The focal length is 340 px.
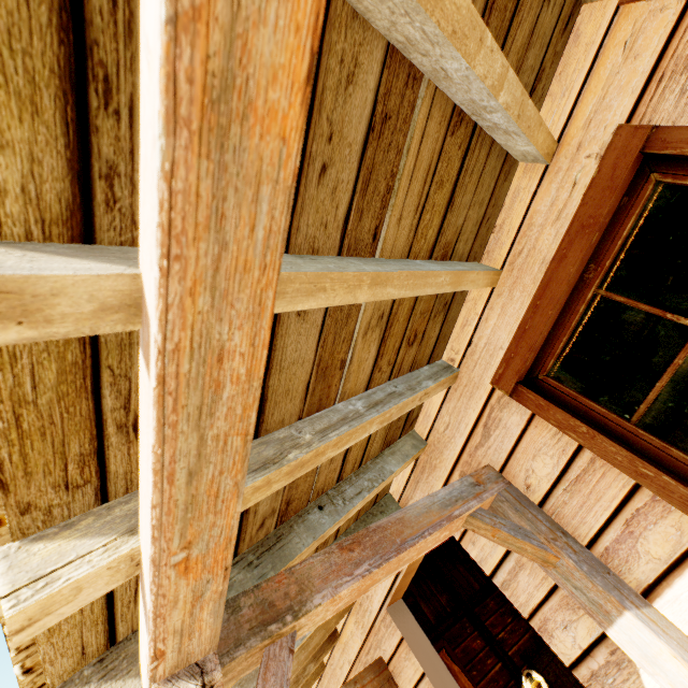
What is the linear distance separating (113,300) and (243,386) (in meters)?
0.25

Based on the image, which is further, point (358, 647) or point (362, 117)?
point (358, 647)

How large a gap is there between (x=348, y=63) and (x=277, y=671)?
1.78m

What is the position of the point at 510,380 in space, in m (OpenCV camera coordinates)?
(1.00, 0.22, 2.08)

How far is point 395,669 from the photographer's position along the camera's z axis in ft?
10.2

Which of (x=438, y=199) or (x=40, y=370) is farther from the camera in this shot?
(x=438, y=199)

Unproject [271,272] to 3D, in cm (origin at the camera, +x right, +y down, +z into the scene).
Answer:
(-11, -11, 53)

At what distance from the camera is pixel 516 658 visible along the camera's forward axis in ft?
19.5

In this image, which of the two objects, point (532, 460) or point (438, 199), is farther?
point (532, 460)

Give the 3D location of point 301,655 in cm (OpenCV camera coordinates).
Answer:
(-37, 272, 301)

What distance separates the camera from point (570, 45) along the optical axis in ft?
5.81

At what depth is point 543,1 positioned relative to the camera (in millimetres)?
1438

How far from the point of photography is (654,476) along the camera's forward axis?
5.11 ft

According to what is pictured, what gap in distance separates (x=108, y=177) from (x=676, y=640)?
258 cm

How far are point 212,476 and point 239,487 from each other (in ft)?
0.26

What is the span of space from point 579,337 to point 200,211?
7.18 ft

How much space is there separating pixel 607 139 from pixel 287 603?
2460 millimetres

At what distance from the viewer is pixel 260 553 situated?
1619mm

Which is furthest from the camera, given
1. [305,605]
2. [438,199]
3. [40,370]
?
[438,199]

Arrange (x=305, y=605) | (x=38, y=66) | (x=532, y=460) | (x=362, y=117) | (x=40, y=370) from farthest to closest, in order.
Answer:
(x=532, y=460) → (x=305, y=605) → (x=362, y=117) → (x=40, y=370) → (x=38, y=66)

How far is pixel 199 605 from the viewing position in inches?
32.8

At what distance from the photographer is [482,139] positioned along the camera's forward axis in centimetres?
156

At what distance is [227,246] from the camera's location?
18.8 inches
